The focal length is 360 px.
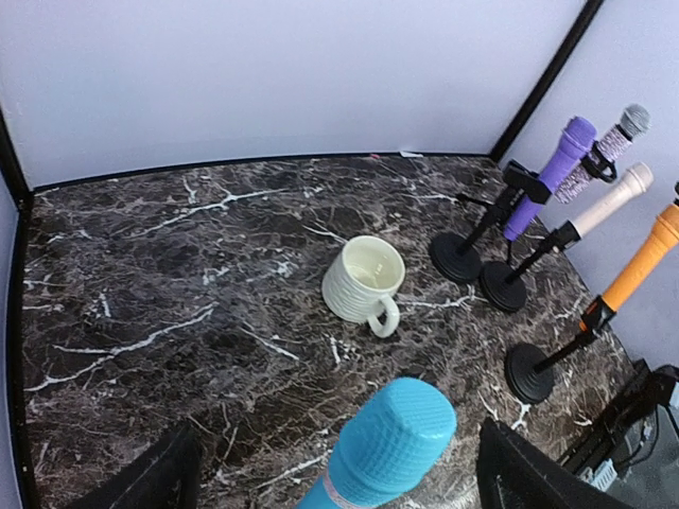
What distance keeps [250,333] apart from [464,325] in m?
0.34

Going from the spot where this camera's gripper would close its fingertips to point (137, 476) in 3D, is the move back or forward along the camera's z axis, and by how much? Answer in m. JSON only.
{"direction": "back", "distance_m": 0.030}

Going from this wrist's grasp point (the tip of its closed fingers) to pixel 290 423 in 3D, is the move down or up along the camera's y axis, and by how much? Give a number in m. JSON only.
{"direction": "down", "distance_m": 0.148}

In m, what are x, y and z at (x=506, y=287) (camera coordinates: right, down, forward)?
(0.330, 0.060, 0.627)

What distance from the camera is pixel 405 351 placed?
51.1 centimetres

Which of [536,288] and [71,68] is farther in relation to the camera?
[536,288]

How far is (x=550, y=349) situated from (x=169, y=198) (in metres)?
0.73

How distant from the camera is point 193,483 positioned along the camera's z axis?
0.09 meters

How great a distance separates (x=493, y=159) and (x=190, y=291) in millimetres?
931

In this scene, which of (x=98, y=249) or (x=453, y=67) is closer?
(x=98, y=249)

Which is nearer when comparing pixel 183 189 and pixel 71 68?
pixel 71 68

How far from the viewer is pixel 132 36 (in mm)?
400

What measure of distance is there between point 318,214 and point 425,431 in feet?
1.70

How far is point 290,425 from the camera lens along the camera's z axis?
0.40m

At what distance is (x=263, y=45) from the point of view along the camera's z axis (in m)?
0.50

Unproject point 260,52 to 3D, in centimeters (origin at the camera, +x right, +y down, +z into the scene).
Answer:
(-11.2, -32.5, 51.3)

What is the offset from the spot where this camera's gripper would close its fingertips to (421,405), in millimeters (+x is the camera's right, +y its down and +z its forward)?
(35, 8, 47)

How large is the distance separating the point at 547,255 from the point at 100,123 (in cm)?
96.1

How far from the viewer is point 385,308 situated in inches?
18.26

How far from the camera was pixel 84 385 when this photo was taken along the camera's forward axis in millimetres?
353

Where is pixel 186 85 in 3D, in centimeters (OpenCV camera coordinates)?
(-23.0, -27.2, 50.6)

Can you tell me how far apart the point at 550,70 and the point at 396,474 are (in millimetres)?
1020

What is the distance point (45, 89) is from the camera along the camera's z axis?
389 millimetres

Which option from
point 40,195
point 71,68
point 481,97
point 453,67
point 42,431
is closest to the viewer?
point 42,431

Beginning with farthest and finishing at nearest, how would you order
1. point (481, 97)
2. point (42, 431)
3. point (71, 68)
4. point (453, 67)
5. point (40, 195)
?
point (481, 97) → point (453, 67) → point (40, 195) → point (71, 68) → point (42, 431)

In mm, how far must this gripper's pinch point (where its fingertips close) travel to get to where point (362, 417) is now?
55

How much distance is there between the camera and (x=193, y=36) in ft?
1.46
